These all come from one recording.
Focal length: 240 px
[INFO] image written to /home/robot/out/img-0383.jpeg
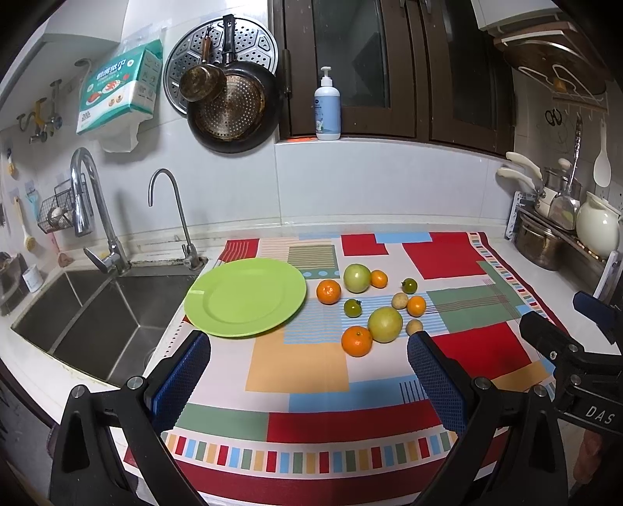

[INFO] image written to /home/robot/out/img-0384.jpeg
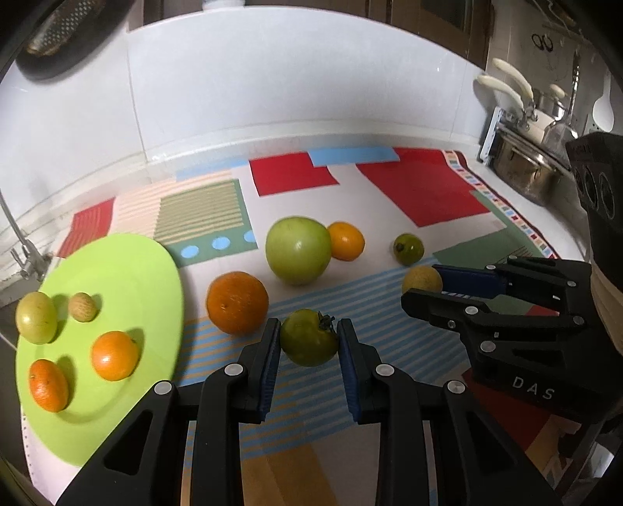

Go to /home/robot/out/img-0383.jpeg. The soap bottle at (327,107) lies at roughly 46.3 cm from the camera.
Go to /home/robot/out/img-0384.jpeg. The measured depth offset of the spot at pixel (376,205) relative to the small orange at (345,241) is 7.9 cm.
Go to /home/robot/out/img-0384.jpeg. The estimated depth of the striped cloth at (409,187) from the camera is 30.6 cm.
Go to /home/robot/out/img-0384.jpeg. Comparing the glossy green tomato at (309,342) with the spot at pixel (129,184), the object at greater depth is the spot at pixel (129,184).
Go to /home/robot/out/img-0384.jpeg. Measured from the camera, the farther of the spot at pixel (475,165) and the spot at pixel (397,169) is the spot at pixel (475,165).
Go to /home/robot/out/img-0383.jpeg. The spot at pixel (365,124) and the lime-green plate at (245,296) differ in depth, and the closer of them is the lime-green plate at (245,296).
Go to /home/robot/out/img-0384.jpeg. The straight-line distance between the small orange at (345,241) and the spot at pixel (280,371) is 11.2 cm.
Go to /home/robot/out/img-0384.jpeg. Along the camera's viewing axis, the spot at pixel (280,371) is 13.9 cm out.
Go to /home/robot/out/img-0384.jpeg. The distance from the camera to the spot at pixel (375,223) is 24.7 cm.
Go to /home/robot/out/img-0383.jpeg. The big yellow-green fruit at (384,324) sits 30.3 cm from the camera.
